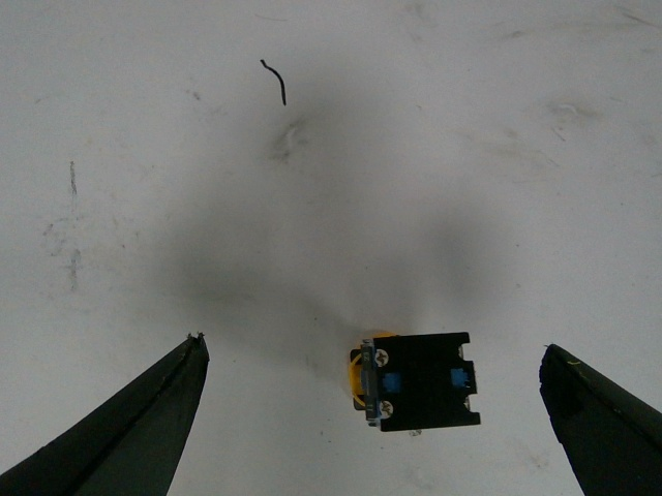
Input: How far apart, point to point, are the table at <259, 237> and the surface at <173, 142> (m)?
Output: 0.073 m
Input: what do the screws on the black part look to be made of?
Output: Silver-coloured metal
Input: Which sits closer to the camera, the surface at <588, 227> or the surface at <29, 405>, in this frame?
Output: the surface at <29, 405>
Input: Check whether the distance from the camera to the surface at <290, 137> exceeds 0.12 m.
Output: yes
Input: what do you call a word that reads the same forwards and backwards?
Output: It's called a palindrome.
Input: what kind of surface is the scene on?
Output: A scuffed, whitish flat surface
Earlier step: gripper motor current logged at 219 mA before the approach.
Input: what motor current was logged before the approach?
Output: The gripper motor current was logged at 219 mA.
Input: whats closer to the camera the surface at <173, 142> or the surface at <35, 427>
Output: the surface at <35, 427>
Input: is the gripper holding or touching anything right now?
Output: No, the gripper is open and its fingers aren't touching anything.
